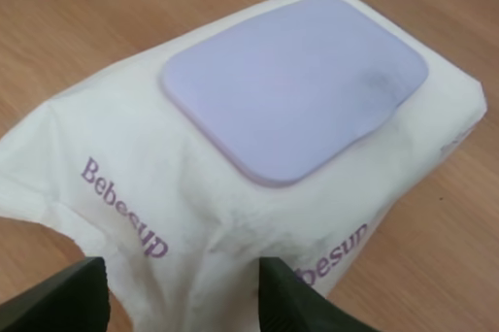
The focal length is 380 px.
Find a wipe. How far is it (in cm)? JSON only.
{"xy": [105, 165], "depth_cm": 13.0}
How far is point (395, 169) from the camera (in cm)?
14.6
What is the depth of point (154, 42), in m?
0.252
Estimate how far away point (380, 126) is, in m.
0.145
